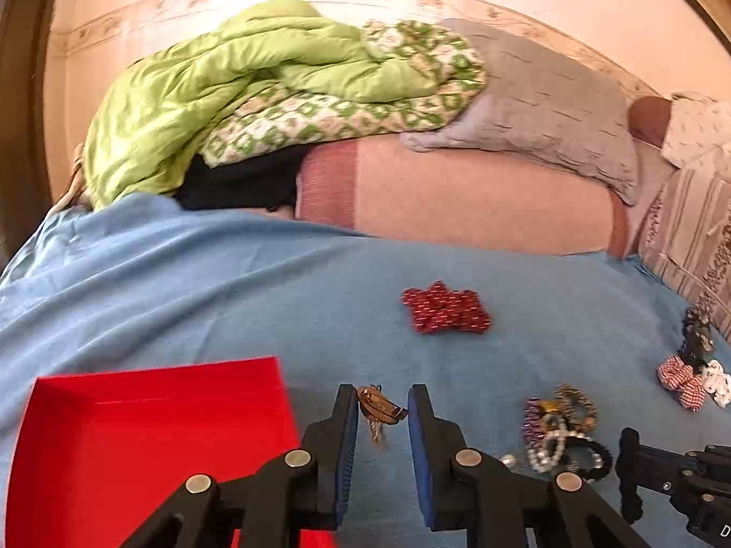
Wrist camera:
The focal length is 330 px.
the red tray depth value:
19 centimeters
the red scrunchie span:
9 centimeters
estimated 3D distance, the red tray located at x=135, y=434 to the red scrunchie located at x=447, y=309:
33 centimeters
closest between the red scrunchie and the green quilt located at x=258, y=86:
the red scrunchie
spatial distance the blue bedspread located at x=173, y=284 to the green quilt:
43 centimeters
